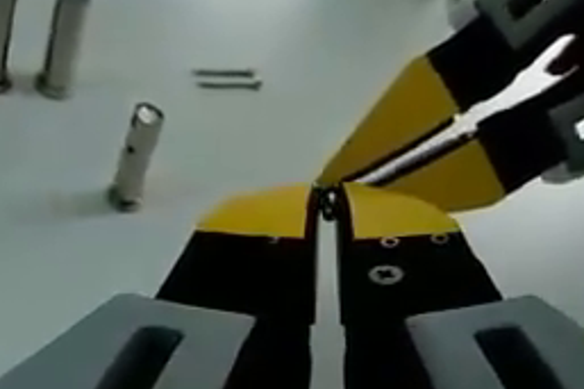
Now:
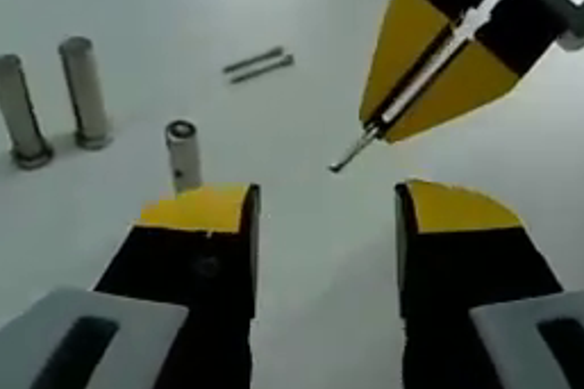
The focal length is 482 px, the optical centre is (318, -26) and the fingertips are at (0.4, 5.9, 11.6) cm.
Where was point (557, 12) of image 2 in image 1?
[562, 139]
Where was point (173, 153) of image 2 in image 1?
[134, 131]
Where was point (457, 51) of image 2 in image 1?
[454, 143]
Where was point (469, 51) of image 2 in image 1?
[467, 148]
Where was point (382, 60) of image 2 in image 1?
[377, 124]
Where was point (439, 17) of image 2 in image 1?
[449, 103]
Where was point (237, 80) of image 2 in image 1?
[204, 86]
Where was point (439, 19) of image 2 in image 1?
[449, 105]
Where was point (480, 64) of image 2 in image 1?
[473, 166]
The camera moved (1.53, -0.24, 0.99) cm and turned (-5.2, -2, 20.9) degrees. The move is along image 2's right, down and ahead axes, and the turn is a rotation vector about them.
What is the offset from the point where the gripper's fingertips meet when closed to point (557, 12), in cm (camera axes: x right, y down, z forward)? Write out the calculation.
Match in image 1: (562, 139)
Lens distortion: too large to triangulate
Depth ≈ 13.5 cm
Right of the camera ≈ 7.4 cm
Down from the camera ≈ 1.2 cm
Offset = (right, down, depth) − fingertips = (7.4, 1.2, 13.5) − (0.4, 5.9, 11.6) = (7.0, -4.7, 1.9) cm
Is that point where the fingertips would close? no
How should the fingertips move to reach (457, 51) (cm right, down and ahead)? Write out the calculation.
Match in image 1: (454, 143)
Lens distortion: too large to triangulate
Depth ≈ 14.4 cm
Right of the camera ≈ 4.3 cm
Down from the camera ≈ 2.4 cm
Offset = (right, down, depth) − fingertips = (4.3, 2.4, 14.4) − (0.4, 5.9, 11.6) = (3.9, -3.5, 2.8) cm
Is that point where the fingertips would close? no
